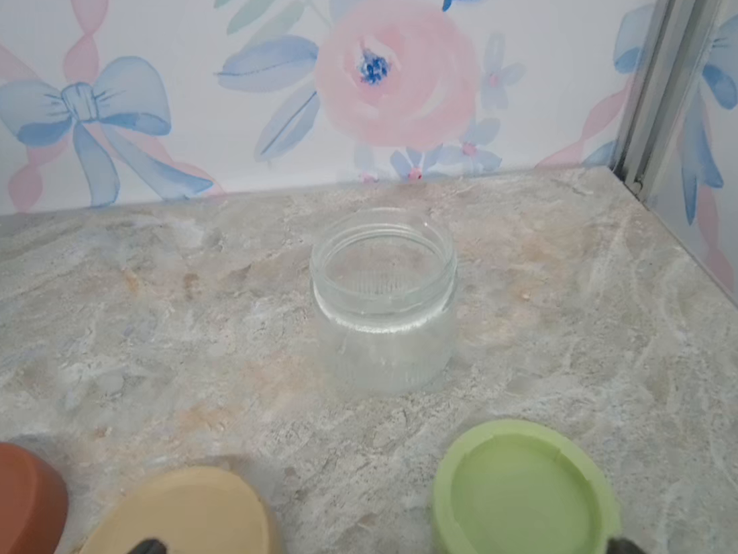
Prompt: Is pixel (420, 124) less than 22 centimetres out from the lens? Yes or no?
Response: No.

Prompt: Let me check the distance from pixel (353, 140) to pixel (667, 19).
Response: 28.2 centimetres.

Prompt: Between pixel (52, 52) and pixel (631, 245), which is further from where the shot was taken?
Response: Pixel (52, 52).

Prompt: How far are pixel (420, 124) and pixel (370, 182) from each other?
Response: 7.3 centimetres.

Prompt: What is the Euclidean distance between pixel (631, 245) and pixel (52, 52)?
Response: 48.6 centimetres.

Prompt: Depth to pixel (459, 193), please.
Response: 40.8 centimetres.

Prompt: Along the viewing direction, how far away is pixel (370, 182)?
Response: 47.0 centimetres.

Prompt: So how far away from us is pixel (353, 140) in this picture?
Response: 44.6 centimetres.

